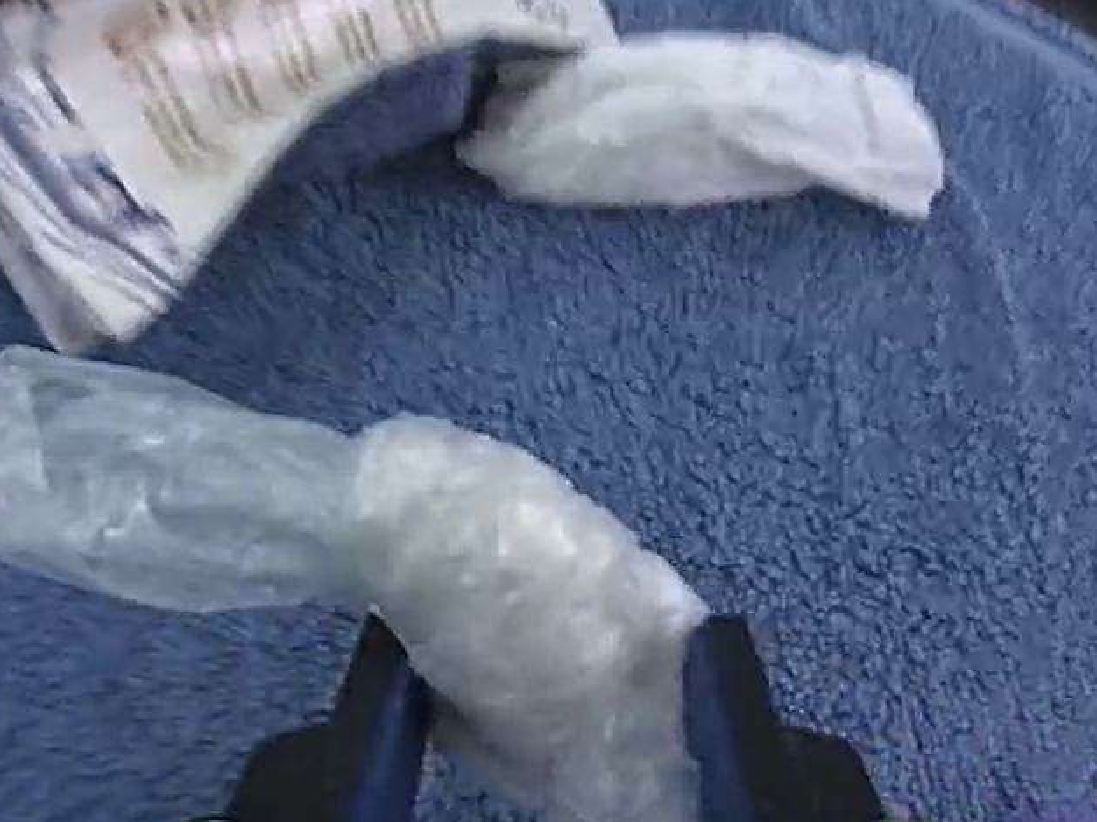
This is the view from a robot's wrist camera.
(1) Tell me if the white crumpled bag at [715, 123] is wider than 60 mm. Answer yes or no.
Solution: No.
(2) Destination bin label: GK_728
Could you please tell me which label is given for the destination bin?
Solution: GK_728
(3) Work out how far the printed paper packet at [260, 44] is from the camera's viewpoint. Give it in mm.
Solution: It's about 166 mm away.
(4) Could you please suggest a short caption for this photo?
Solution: Gripper around crumpled translucent plastic
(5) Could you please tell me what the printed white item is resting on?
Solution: A blue textured surface
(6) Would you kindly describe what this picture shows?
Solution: A dark two-fingered gripper is positioned around a piece of crumpled translucent plastic on a blue textured surface, with a white crumpled item and a printed white item nearby.
